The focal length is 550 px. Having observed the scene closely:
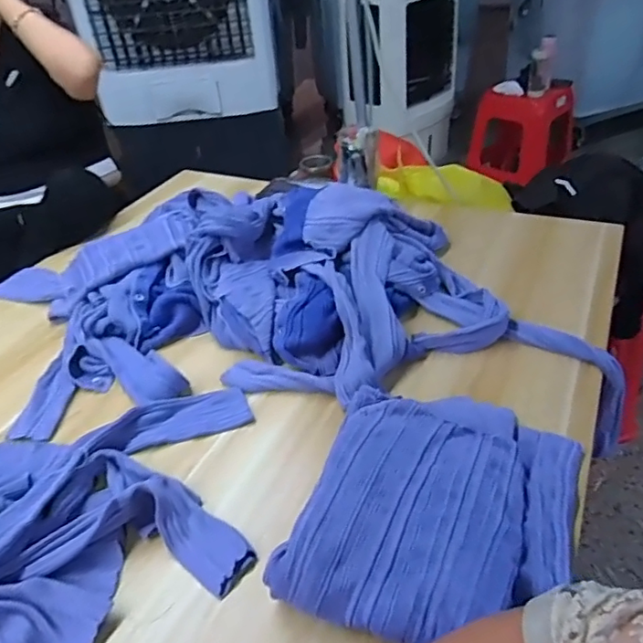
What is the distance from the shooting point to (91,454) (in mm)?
623

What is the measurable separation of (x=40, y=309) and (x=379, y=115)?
1939 mm

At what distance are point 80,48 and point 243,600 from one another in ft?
3.57

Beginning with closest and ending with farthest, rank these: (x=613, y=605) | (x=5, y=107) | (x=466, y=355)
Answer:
1. (x=613, y=605)
2. (x=466, y=355)
3. (x=5, y=107)

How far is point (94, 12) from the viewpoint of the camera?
214.6 cm

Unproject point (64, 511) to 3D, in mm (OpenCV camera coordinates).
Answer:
(-275, 203, 594)

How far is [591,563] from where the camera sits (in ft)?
3.98

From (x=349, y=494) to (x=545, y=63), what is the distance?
217.2 cm

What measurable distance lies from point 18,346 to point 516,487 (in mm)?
761

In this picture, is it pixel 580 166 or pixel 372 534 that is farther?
pixel 580 166

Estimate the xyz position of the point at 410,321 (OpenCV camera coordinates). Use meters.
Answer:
(0.137, 0.001, 0.846)

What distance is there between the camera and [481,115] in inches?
95.87

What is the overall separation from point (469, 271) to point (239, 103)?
1654mm

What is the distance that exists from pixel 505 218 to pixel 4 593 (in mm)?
950

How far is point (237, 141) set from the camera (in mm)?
2515

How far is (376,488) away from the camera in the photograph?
1.838 feet

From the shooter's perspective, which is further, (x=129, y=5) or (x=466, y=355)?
(x=129, y=5)

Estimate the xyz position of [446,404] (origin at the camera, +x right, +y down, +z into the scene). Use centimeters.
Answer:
(14.8, 9.8, 64.9)

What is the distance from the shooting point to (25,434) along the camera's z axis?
70.8 centimetres

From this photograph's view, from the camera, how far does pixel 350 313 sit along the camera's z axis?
736 millimetres

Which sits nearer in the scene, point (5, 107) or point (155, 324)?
point (155, 324)

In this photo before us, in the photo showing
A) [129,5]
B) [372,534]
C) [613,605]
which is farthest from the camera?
[129,5]

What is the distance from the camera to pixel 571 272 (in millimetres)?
915
